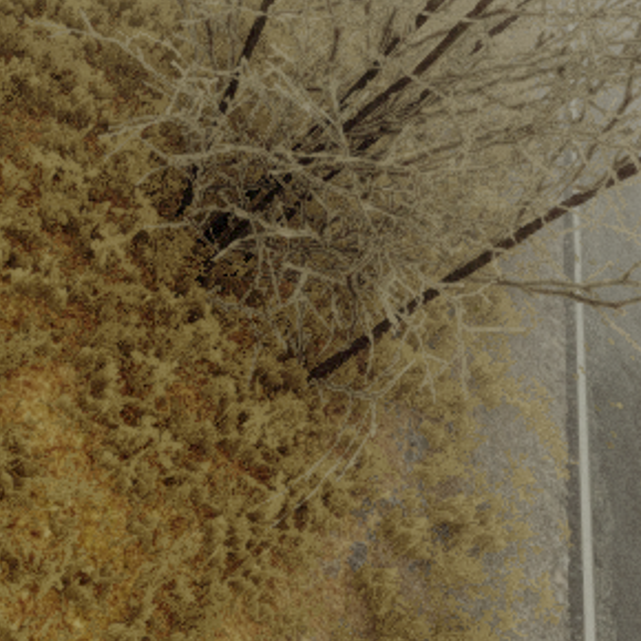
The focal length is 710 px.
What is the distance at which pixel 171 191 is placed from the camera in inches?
311

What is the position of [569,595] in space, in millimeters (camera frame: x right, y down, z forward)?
(3121, 3438, 8843)

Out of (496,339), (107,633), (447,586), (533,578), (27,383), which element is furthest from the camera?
(496,339)

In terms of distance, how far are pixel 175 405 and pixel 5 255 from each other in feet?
6.46

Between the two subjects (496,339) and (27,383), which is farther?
(496,339)

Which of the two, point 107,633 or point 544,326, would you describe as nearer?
point 107,633

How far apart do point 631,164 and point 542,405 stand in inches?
218

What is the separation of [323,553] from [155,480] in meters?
1.73

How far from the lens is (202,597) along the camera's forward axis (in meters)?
6.18

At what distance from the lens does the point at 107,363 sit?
635cm

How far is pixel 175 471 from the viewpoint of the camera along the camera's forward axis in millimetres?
6285

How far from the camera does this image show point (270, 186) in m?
6.74

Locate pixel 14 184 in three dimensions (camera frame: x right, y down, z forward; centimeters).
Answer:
(-277, -124, 648)

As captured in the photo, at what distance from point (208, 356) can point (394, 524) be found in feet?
8.58

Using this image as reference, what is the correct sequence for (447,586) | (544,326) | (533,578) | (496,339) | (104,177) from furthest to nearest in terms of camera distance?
(544,326)
(496,339)
(533,578)
(447,586)
(104,177)

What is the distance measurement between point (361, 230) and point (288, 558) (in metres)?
3.22

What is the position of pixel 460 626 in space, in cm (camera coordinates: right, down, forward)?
(151, 326, 758)

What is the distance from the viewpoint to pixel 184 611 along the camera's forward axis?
229 inches

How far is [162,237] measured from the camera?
7.40 m

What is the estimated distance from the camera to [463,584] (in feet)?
24.2

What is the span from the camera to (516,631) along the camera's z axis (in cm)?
795

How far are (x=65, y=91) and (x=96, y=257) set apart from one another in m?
1.83
